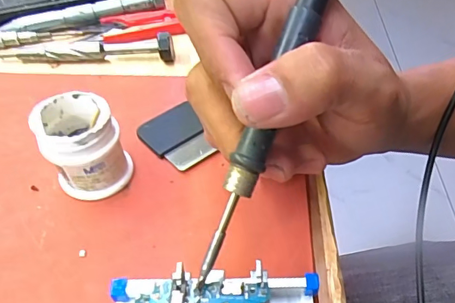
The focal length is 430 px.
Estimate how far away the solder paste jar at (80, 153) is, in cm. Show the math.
Edges: (58, 94), (104, 199)
Actual size ≈ 5.4 cm
Size in the image = sqrt((104 - 58)^2 + (199 - 94)^2) = 115 px
Depth = focal length * actual size / size in the image = 430 * 5.4 / 115 = 20.2 cm
